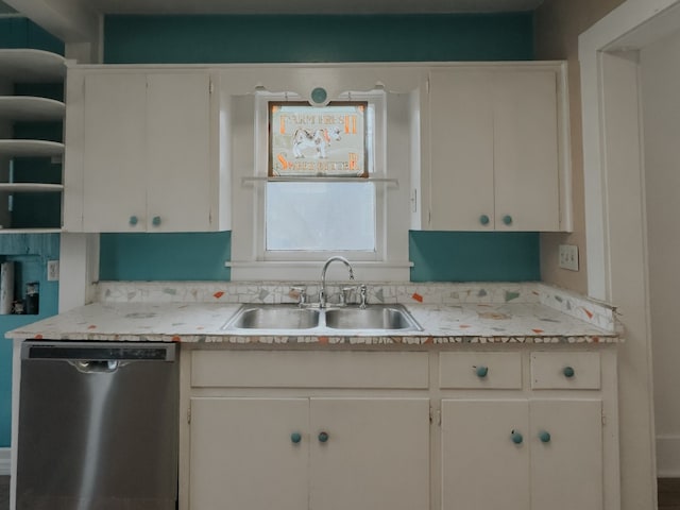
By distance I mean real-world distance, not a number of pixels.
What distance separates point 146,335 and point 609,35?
2.20 meters

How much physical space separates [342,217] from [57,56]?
5.32 ft

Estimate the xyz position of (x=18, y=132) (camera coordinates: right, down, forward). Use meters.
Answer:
(-1.78, -0.68, 2.18)

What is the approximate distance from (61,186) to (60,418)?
1.07 meters

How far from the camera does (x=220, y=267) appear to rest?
2234 mm

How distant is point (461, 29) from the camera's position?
223 centimetres

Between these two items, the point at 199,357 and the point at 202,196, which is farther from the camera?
the point at 202,196

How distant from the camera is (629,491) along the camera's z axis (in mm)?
1580

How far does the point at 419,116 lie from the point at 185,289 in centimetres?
154

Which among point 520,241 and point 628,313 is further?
point 520,241

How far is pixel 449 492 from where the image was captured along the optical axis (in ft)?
4.99

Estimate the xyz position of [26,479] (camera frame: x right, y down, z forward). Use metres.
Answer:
(-1.22, 0.87, 1.53)

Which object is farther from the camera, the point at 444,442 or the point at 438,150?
the point at 438,150

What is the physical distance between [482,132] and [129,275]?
80.6 inches

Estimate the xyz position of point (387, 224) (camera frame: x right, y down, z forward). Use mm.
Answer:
(270, -173, 2246)

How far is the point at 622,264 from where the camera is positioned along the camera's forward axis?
5.32 feet

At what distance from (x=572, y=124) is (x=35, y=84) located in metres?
2.83

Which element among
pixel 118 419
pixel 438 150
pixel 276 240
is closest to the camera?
pixel 118 419

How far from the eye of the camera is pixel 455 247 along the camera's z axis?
7.35 ft

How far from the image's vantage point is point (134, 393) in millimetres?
1527

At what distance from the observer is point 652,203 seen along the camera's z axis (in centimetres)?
217

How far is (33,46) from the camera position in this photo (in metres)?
2.19

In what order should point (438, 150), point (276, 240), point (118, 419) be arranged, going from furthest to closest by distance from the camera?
point (276, 240) → point (438, 150) → point (118, 419)
